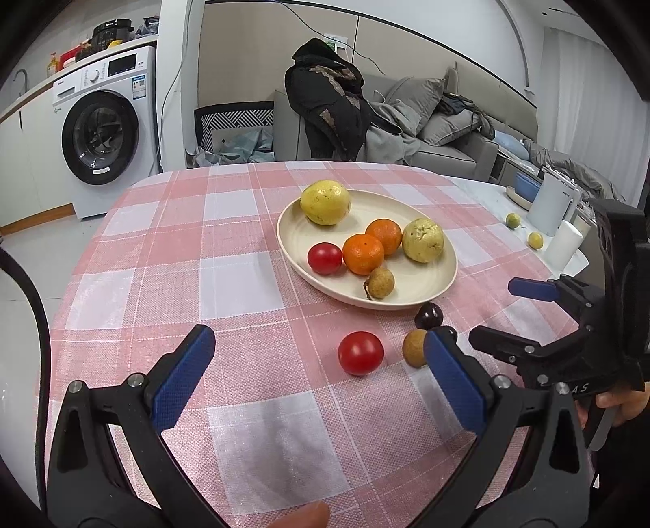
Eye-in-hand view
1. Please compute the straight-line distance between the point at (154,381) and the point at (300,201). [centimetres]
25.3 centimetres.
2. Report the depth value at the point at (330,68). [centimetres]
85.1 centimetres.
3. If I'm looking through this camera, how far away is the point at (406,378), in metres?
0.162 metres.
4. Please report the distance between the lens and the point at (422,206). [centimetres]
38.3 centimetres.
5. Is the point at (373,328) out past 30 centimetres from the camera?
No.
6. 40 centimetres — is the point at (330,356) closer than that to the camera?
Yes.
